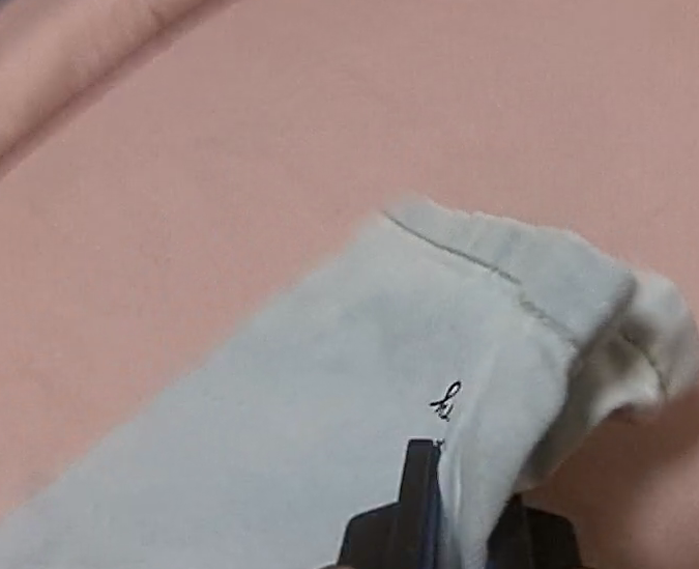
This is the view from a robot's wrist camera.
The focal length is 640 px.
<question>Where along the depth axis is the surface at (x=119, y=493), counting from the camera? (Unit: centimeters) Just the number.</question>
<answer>20.0</answer>
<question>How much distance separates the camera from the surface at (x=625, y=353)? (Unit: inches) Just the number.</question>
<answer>4.8</answer>
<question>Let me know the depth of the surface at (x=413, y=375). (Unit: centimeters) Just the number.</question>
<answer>16.4</answer>
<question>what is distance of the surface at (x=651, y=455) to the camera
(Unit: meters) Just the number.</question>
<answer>0.140</answer>
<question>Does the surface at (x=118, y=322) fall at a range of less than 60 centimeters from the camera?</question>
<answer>Yes</answer>
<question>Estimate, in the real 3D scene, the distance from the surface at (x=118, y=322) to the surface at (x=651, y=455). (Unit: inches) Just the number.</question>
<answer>9.2</answer>
